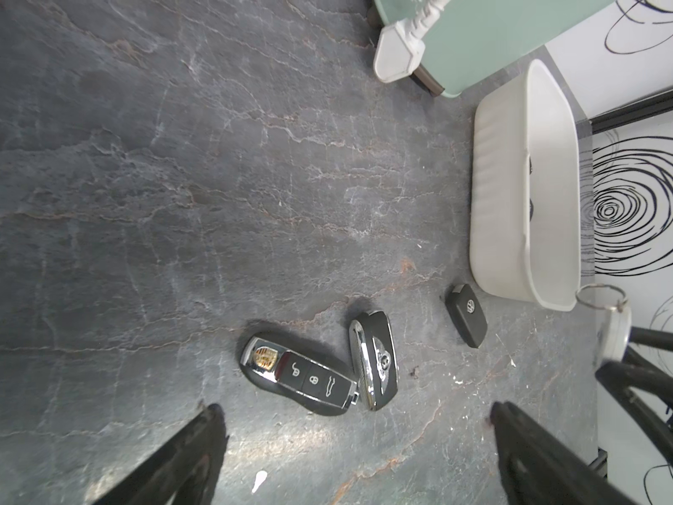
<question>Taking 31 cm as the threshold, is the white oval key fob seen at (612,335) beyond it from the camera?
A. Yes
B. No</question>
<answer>B</answer>
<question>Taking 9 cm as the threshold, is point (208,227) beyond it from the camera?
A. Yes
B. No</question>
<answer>A</answer>
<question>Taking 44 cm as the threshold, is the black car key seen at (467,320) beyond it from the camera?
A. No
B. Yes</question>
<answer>A</answer>
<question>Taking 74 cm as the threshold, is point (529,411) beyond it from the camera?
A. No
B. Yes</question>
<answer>A</answer>
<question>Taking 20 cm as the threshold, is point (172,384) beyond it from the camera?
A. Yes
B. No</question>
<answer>B</answer>
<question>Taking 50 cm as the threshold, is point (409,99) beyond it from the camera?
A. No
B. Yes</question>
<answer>A</answer>
